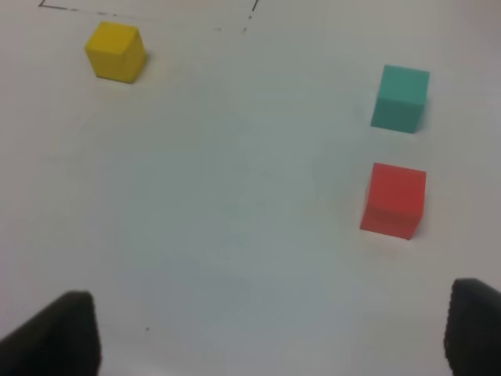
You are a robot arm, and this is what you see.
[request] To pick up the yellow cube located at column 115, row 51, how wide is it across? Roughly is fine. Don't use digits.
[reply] Six centimetres
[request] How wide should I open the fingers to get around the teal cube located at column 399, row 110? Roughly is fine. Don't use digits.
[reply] Four centimetres
